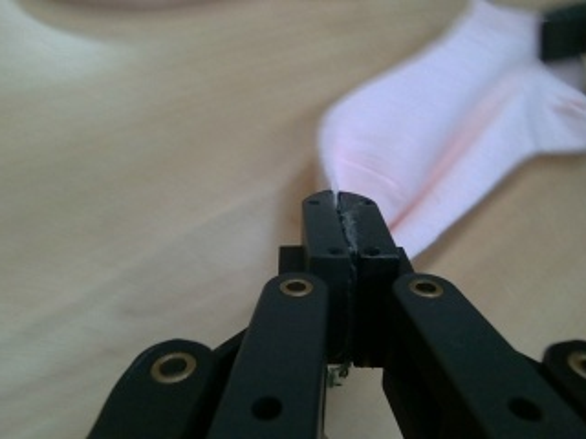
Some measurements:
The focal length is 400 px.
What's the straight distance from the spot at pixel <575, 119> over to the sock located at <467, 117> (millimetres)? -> Straight-line distance, the spot at pixel <575, 119> to the sock located at <467, 117>: 69 millimetres.
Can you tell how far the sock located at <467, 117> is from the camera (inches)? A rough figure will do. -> Measured from the camera, the sock located at <467, 117> is 7 inches away.
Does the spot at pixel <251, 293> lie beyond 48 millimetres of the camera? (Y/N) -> Y
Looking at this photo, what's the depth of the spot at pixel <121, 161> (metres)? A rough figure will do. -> The spot at pixel <121, 161> sits 0.12 metres from the camera.
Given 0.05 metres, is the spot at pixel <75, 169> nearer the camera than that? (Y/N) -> N
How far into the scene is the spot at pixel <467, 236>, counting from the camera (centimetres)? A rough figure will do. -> From the lens, the spot at pixel <467, 236> is about 15 centimetres away.
